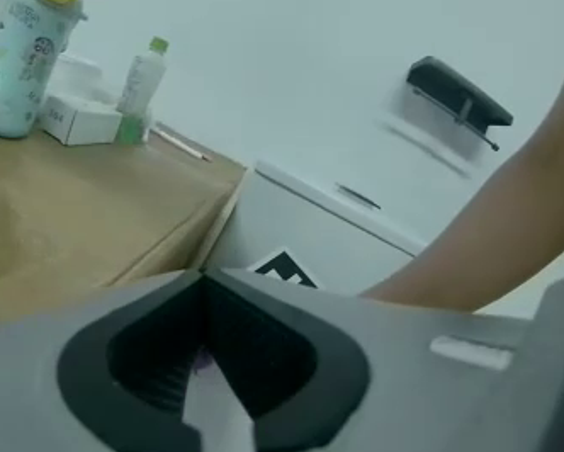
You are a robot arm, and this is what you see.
In this picture, how far from the camera is the surface at x=118, y=63? No need to be exact. Answer: 0.55 m
What's the z-distance of the surface at x=338, y=271 from the camera? No need to be exact. Answer: 0.47 m
Which is further into the scene, the surface at x=364, y=33 or the surface at x=82, y=77? Answer: the surface at x=364, y=33
From this vantage point, how far off is the surface at x=338, y=118? No need to be exact. Answer: 0.63 m
I'd like to know the distance between the surface at x=364, y=33 and the surface at x=41, y=145. No need to be exact. Answer: 0.74 m
distance from camera to the surface at x=41, y=145? No need to be exact. Answer: 0.19 m
How far from the camera would you say the surface at x=4, y=254 is? No need to be exact. Answer: 0.08 m
